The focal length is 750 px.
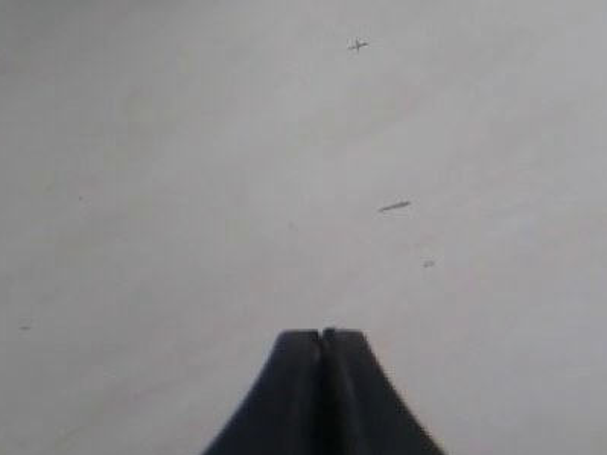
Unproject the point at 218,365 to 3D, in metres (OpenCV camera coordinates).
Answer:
(-0.033, 0.053, 0.294)

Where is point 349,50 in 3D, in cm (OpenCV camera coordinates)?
(2.4, -9.1, 38.2)

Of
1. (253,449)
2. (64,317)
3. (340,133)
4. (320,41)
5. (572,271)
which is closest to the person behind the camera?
(253,449)

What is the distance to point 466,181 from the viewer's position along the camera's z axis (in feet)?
1.061

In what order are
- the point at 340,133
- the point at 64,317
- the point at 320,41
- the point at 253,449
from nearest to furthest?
the point at 253,449 < the point at 64,317 < the point at 340,133 < the point at 320,41

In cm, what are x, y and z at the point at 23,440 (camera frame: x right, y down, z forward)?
(-10.5, 8.0, 29.1)

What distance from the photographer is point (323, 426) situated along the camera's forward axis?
0.327ft

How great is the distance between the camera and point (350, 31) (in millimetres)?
392

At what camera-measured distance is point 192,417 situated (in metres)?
0.284

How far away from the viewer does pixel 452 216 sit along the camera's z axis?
0.314 meters

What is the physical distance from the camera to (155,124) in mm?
376

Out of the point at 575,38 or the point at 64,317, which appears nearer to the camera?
the point at 64,317

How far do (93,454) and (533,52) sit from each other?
264 mm

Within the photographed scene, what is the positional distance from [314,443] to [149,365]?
21.6cm

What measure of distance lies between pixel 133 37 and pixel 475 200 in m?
0.219

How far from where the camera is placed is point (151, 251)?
0.331 metres

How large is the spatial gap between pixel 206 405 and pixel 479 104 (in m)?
0.183

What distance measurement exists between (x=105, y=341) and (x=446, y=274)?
0.459ft

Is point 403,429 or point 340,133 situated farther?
point 340,133

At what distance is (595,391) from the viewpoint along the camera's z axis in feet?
0.864

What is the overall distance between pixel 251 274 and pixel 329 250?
0.034m

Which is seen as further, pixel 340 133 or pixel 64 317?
pixel 340 133

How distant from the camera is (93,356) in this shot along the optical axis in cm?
30.6
